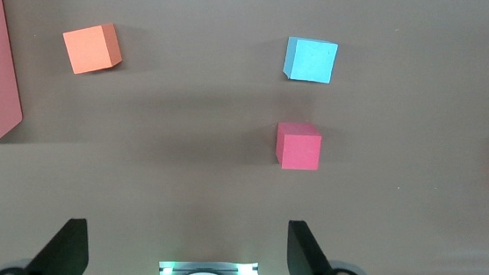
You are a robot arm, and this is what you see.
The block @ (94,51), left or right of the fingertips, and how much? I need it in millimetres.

left: 162 mm

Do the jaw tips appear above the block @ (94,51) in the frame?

no

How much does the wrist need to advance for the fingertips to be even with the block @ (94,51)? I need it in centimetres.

approximately 35 cm

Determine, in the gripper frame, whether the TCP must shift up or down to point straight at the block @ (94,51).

up

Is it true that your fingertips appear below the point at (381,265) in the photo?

no

